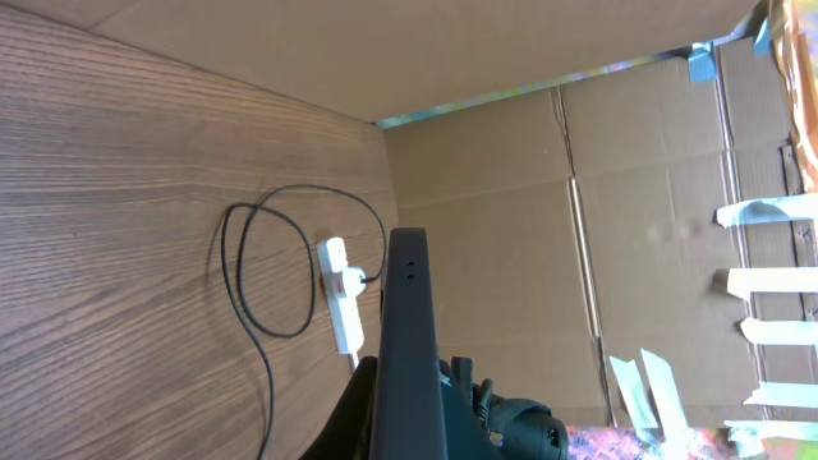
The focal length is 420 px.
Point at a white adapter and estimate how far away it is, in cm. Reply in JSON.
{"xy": [341, 276], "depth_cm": 70.8}
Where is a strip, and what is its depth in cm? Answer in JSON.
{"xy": [785, 208], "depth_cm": 83.2}
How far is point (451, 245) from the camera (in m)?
1.071
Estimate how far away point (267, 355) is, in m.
0.577
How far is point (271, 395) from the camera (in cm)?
57.1
